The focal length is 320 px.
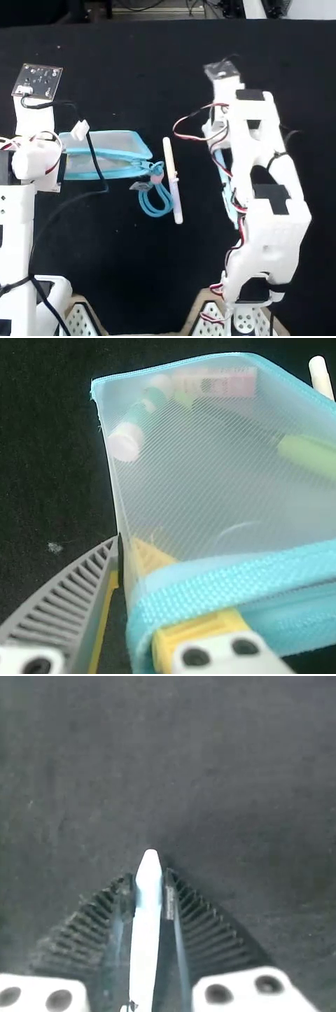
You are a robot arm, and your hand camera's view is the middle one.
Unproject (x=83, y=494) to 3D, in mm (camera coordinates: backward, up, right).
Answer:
(-327, 11, -88)

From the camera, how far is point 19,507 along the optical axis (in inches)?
13.01

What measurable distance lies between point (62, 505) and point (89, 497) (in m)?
0.03

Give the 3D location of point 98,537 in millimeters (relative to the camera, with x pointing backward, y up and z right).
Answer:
(-318, -32, -70)

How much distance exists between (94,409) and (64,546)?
14.8cm

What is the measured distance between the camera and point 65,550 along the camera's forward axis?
32.0cm

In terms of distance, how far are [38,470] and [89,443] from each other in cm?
6.1

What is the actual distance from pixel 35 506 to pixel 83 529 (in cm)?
5.7

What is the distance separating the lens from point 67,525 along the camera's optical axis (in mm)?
323

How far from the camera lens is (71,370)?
1.117 ft

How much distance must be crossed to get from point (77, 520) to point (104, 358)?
17.8 centimetres

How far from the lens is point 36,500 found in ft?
1.08

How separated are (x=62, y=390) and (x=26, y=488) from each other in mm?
112

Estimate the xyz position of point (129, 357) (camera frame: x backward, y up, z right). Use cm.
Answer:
(-34.2, 16.0, -4.1)

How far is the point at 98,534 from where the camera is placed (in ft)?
1.05

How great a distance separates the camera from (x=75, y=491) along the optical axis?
32.8 centimetres

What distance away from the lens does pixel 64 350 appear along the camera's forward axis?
345mm

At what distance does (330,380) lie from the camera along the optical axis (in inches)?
12.60
